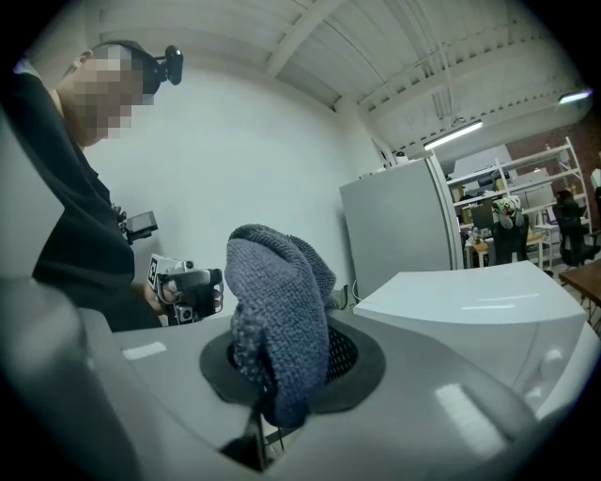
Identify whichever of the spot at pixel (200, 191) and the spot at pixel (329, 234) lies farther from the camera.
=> The spot at pixel (329, 234).
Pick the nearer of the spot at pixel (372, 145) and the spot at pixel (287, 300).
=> The spot at pixel (287, 300).
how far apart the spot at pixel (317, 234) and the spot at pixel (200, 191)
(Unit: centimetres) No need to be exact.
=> 62 centimeters.
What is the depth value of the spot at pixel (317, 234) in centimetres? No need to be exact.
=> 79 centimeters.
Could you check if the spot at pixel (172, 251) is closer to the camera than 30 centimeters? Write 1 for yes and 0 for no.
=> 0
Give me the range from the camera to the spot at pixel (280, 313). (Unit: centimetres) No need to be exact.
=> 6 centimeters.
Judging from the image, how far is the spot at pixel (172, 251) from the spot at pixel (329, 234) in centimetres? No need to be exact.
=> 77 centimeters.
